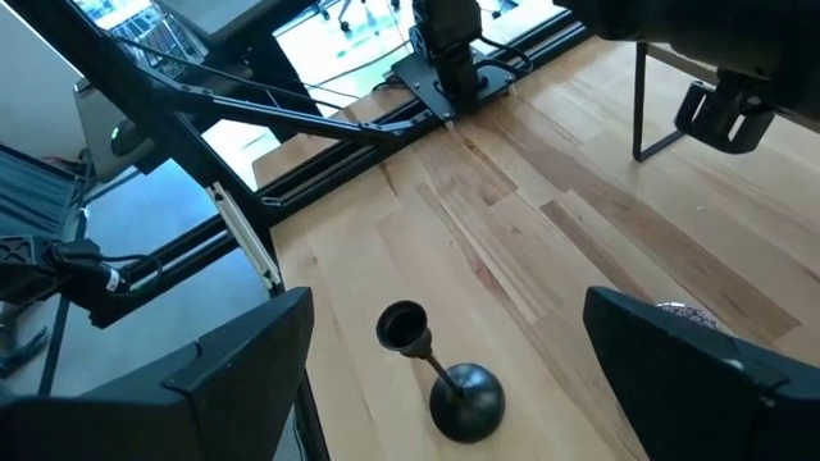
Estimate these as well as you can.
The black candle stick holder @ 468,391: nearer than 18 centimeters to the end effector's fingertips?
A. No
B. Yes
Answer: A
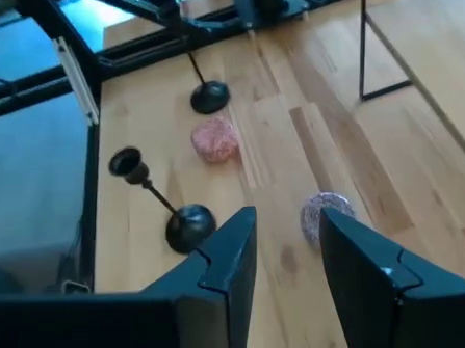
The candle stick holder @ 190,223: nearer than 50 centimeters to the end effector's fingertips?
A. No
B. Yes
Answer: B
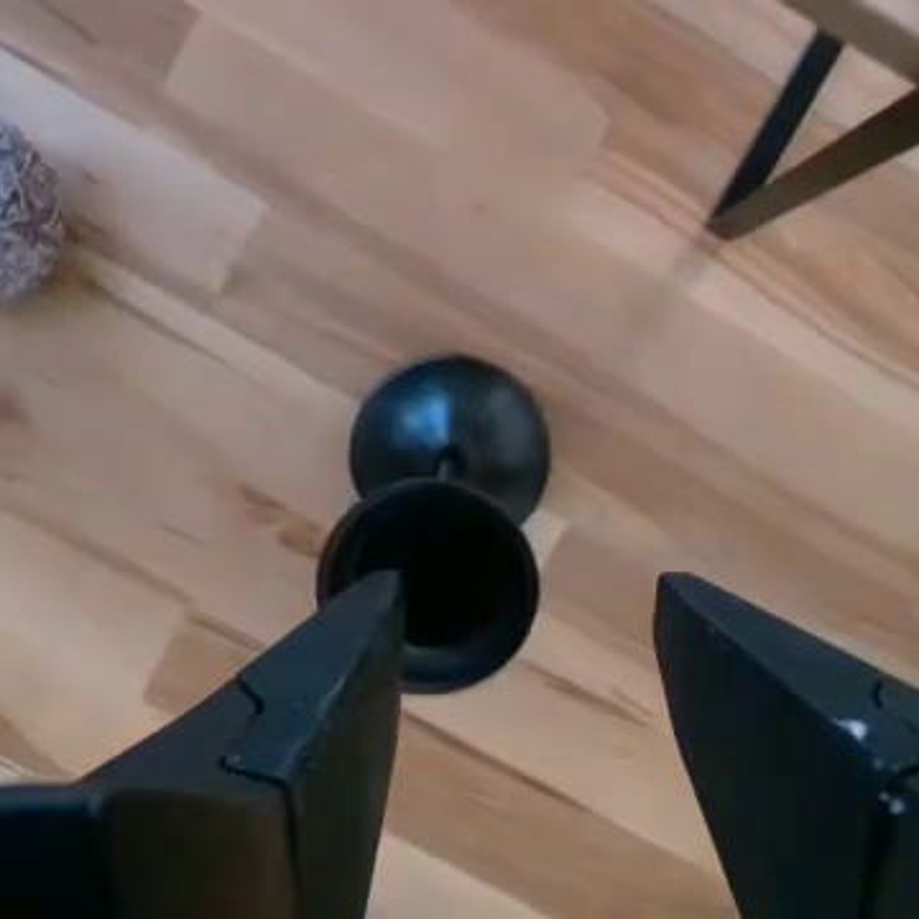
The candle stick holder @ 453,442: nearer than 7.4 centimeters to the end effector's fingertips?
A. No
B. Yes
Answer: A
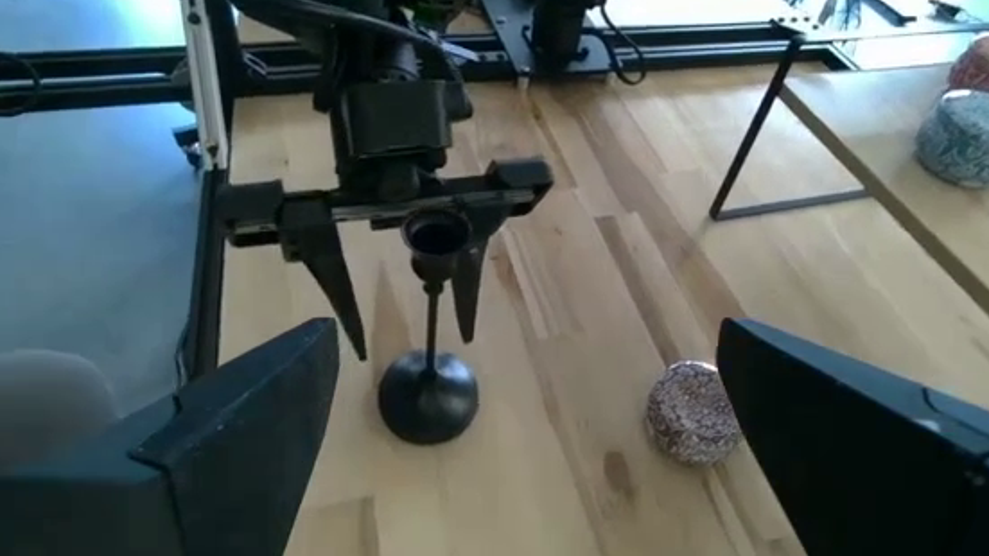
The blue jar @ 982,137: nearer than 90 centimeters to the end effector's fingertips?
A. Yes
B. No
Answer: A
